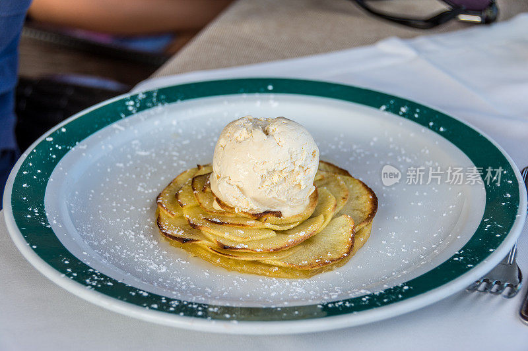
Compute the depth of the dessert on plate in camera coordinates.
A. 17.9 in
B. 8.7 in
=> A
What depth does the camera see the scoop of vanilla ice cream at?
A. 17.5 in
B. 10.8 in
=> A
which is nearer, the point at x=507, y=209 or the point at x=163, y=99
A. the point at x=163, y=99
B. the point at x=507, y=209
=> B
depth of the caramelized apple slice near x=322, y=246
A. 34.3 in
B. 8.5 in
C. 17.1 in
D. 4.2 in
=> C
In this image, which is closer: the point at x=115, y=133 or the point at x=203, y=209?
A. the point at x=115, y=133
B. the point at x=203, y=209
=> B
